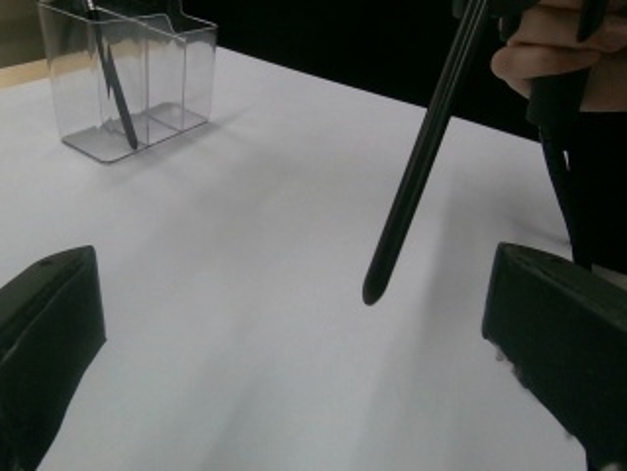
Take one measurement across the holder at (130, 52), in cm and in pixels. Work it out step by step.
Physical size ≈ 13.2 cm
Edge pixels: (51, 81), (212, 81)
Apparent size = 212 - 51 = 161 px
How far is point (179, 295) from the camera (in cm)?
22.7
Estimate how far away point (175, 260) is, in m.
0.249
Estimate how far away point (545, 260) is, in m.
0.082
